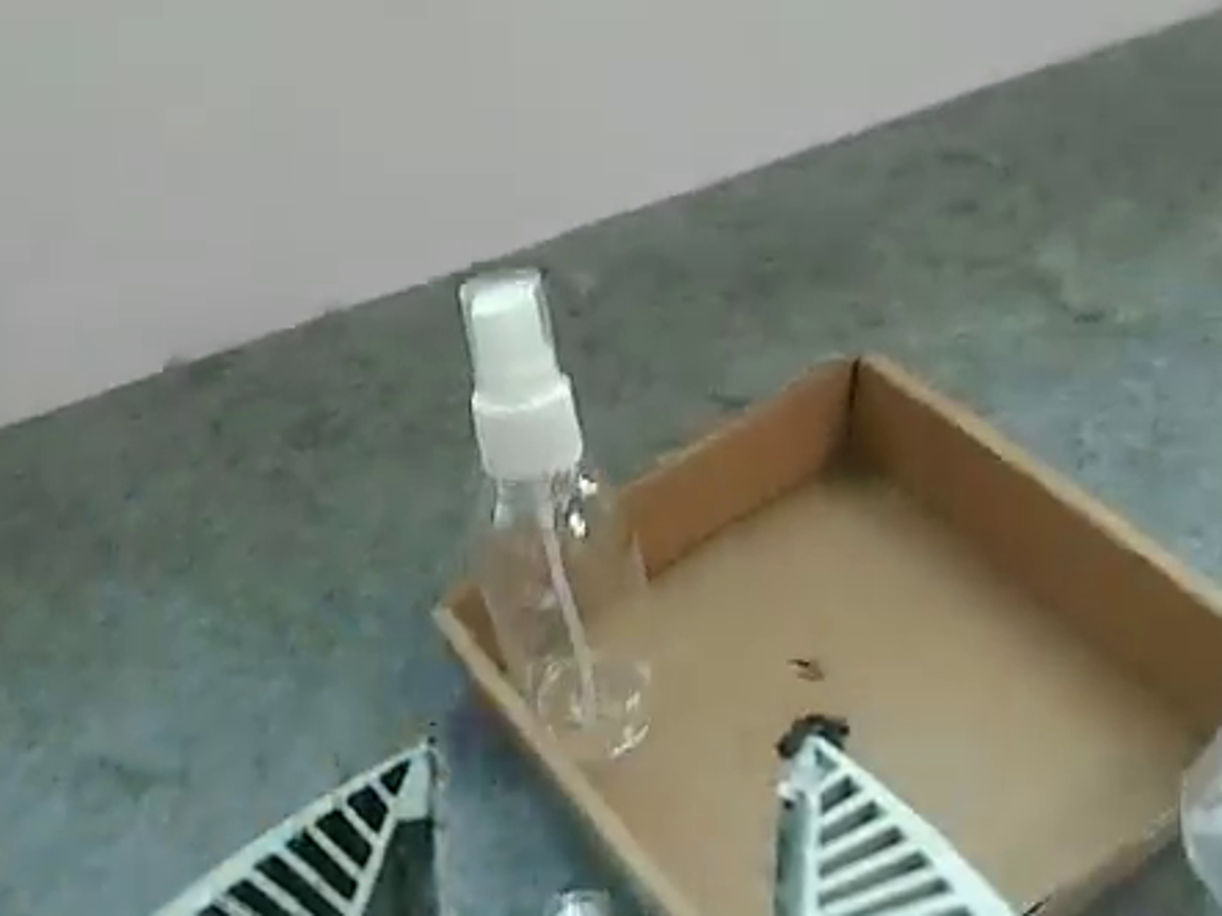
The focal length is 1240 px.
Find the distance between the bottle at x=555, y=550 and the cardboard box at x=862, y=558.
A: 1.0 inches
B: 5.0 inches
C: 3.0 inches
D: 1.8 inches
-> B: 5.0 inches
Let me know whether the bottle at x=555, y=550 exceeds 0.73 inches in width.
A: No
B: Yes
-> B: Yes
